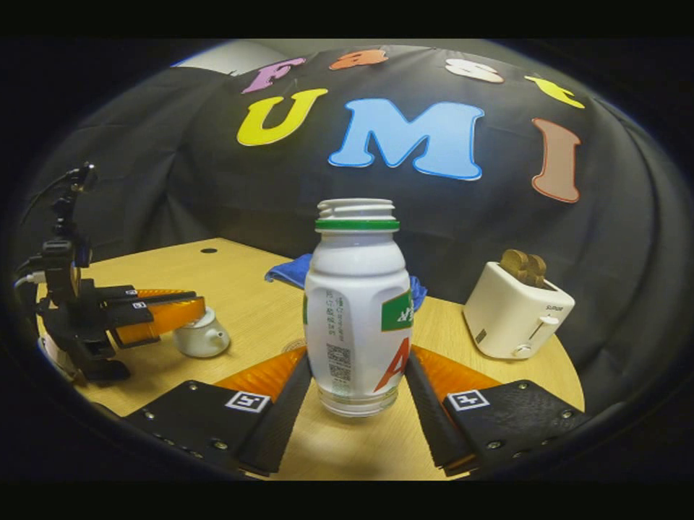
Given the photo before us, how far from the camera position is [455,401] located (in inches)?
2.60

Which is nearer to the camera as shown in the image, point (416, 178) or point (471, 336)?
point (471, 336)

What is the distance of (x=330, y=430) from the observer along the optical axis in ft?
0.528

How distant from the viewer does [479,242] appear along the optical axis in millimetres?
463

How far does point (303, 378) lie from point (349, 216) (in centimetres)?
9.8

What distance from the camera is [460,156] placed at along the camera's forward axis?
17.21 inches

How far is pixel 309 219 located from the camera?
0.627 m

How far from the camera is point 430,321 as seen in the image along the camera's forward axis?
0.395 m

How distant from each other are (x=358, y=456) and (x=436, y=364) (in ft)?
0.432

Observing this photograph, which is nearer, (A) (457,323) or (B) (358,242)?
(B) (358,242)

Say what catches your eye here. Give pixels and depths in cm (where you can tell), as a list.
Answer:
- uncapped white water bottle [355, 311]
- white teapot [204, 341]: 20.8 cm

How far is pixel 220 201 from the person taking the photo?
76.4cm

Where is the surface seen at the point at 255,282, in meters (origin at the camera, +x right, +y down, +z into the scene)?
(-0.192, 0.049, 0.472)

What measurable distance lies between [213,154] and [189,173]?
13.4 cm

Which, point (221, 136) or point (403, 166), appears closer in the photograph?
point (403, 166)

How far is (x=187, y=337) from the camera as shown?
0.651 feet

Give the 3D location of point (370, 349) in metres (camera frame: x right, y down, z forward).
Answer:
(0.011, 0.047, 0.102)

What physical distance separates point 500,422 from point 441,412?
0.025 m
